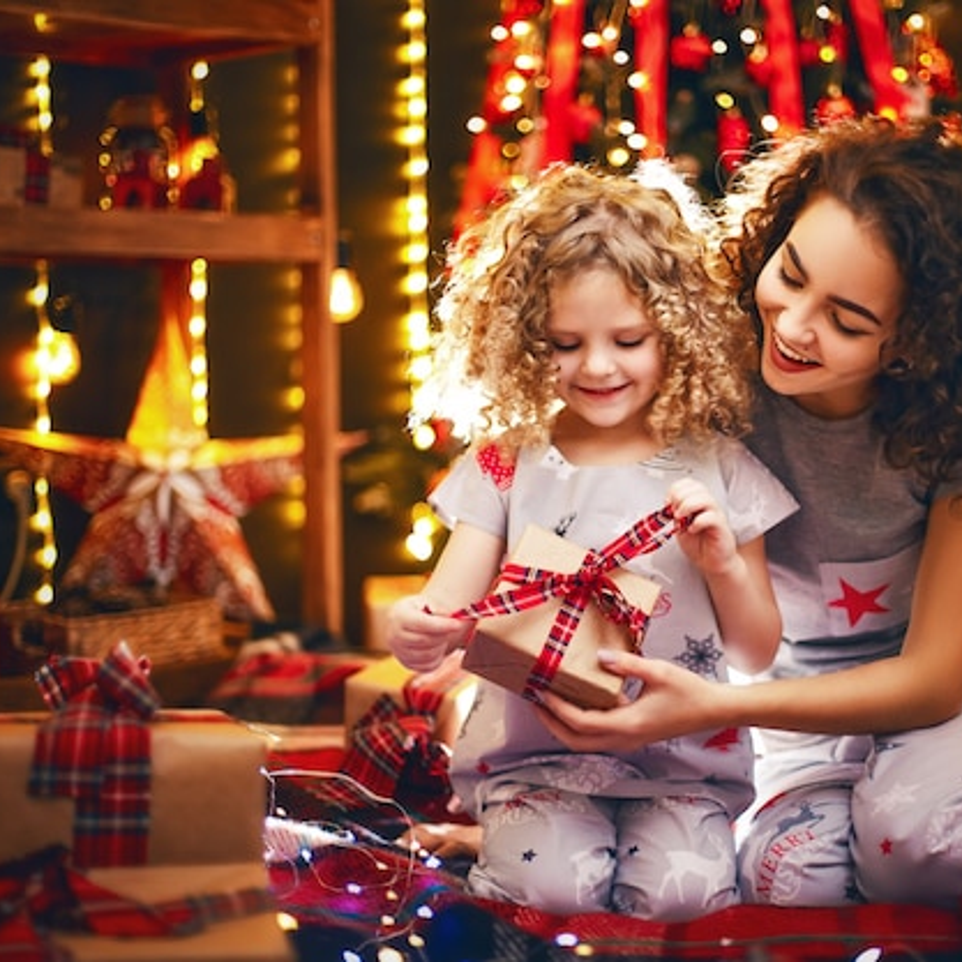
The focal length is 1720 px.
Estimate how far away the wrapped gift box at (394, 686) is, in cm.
242.6
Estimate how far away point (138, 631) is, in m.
3.12
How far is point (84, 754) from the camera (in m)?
1.56
